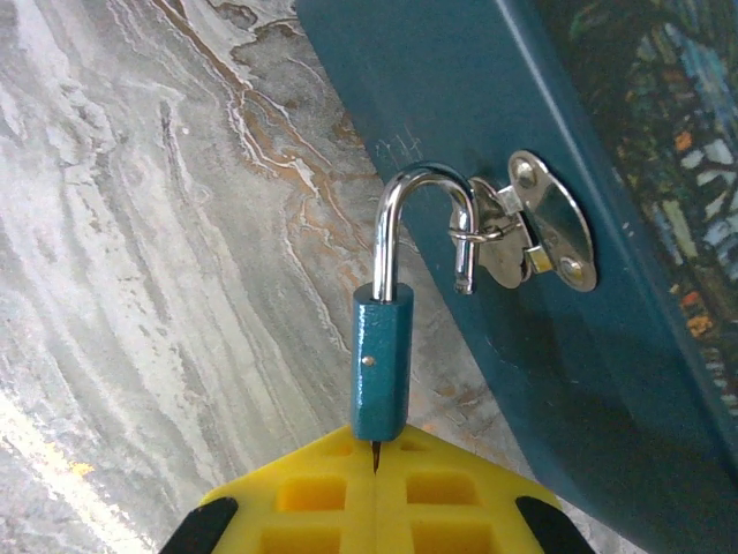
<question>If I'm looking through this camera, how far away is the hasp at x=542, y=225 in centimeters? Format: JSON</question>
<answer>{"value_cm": 7.3}</answer>
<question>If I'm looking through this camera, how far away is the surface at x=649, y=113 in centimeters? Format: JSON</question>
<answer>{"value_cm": 6.2}</answer>
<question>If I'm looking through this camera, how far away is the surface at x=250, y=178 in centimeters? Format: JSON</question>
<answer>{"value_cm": 11.9}</answer>
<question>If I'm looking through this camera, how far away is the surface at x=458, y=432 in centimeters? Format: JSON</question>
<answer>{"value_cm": 12.8}</answer>
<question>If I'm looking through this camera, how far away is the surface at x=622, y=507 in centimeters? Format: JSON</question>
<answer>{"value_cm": 9.7}</answer>
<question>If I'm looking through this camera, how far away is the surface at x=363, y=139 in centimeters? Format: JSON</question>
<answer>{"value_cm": 12.4}</answer>
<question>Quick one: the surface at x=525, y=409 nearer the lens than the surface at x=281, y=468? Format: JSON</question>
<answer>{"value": false}</answer>
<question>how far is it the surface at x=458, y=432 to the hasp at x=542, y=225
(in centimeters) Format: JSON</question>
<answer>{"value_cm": 7.6}</answer>
